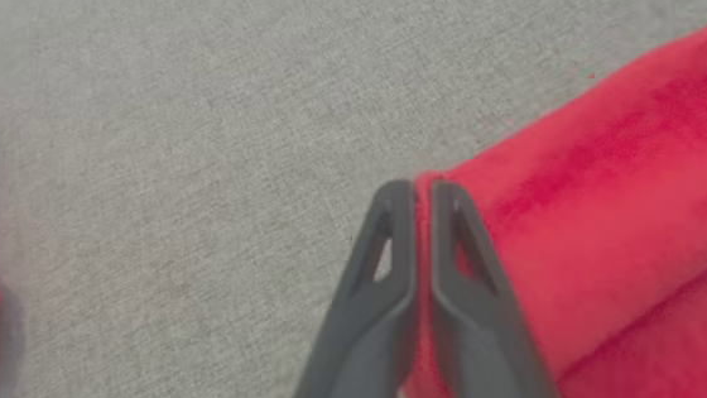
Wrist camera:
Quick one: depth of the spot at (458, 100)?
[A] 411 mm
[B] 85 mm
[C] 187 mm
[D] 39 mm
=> C
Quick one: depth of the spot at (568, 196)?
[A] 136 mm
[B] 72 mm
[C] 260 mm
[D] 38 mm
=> A
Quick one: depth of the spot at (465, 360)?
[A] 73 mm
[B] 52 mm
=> A
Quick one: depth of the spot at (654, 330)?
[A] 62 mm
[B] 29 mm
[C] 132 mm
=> C
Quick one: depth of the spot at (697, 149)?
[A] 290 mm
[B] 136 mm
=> B
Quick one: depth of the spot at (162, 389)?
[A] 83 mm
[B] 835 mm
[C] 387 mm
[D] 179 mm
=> D
